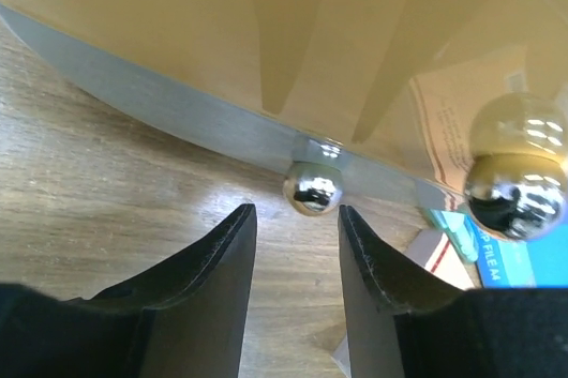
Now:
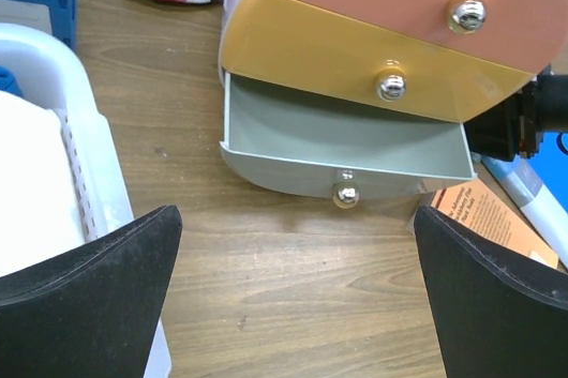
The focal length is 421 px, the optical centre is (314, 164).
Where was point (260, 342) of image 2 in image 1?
out of view
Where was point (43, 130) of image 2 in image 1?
out of view
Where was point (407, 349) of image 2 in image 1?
out of view
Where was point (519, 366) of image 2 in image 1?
on the gripper
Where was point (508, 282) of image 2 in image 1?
on the gripper
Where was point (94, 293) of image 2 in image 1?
on the gripper
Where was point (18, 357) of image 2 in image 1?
on the gripper
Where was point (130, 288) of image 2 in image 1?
on the gripper
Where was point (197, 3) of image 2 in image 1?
out of view
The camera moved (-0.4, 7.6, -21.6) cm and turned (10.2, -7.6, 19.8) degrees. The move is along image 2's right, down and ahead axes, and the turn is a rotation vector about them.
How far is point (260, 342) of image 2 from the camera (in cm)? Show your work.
Same point in image 1: out of view, so can't triangulate
Depth by eye ≈ 32.7 cm
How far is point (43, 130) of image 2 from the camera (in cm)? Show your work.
Same point in image 1: out of view, so can't triangulate
Depth by eye ≈ 22.6 cm
